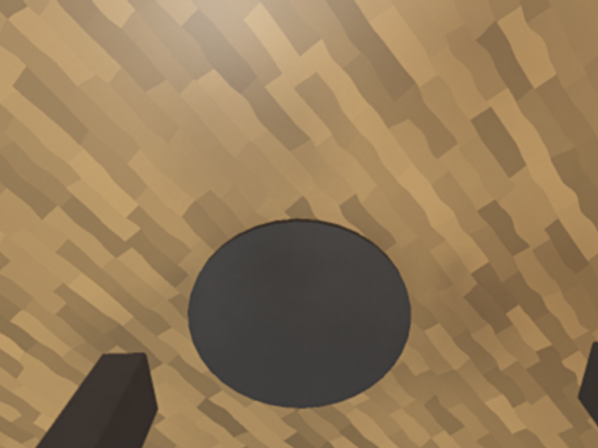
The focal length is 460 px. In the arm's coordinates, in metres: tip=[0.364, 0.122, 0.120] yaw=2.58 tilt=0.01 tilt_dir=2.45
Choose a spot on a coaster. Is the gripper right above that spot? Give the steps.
Coaster: at (299, 313)
Spot straight below the gripper: (344, 218)
Gap right in the image: about -0.019 m
Gap up in the image: about -0.043 m
Image right, in the arm's axes = (cos(yaw), sin(yaw)) = (cos(2.58), sin(2.58)) = (-0.846, 0.533)
Image up, in the arm's axes = (-sin(yaw), cos(yaw)) = (-0.533, -0.846)
Move = gap right * image right + gap up * image up = -0.019 * (-0.846, 0.533) + (-0.043) * (-0.533, -0.846) = (0.039, 0.026) m
Target = tip + move = (0.364, 0.122) + (0.039, 0.026) = (0.403, 0.148) m
Length of the move = sqrt(0.039^2 + 0.026^2) = 0.047 m
Lined up (within 0.02 m)? 0.047 >= 0.02, so no
